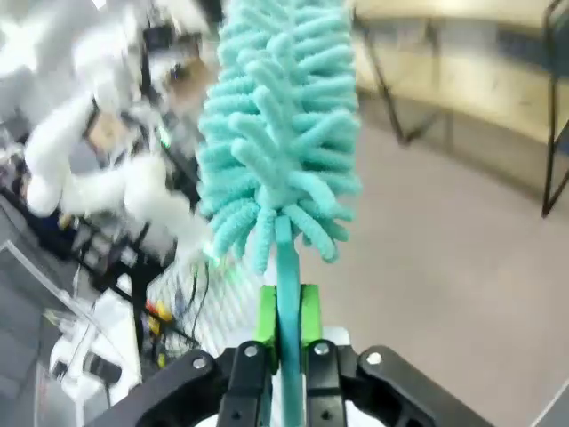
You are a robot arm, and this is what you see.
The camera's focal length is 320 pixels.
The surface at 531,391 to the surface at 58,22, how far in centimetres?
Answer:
489.7
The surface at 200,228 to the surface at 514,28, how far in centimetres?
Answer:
96.6
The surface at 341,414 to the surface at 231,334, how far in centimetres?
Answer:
82.0
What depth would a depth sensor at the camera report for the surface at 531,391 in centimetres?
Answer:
30.7
